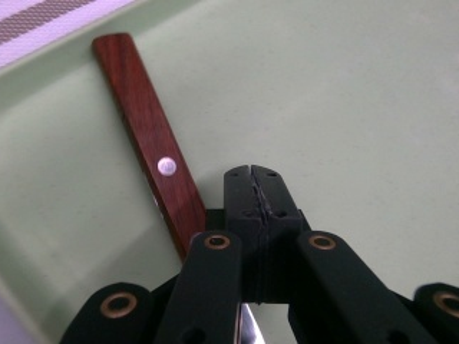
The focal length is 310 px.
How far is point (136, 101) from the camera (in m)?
0.118
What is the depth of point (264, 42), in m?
0.151
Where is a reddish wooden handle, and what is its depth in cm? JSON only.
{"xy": [147, 135], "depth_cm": 11.3}
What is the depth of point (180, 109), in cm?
12.7
